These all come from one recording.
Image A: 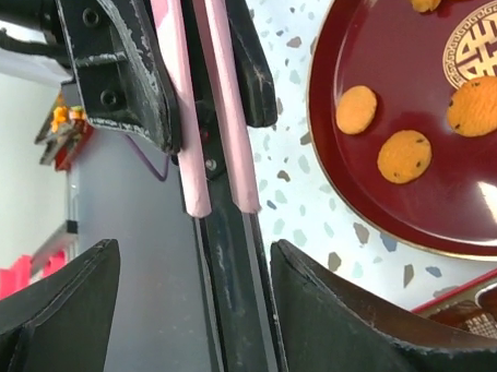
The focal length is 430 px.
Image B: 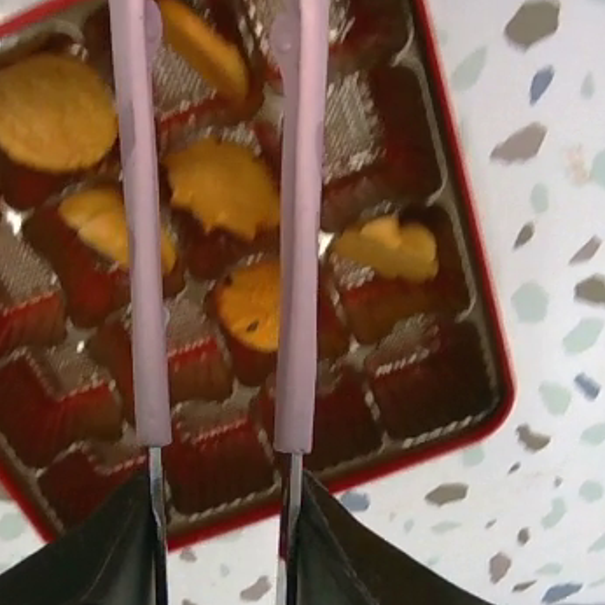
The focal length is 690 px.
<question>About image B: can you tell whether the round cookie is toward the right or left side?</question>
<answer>left</answer>
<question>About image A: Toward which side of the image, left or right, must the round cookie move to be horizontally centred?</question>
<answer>left</answer>
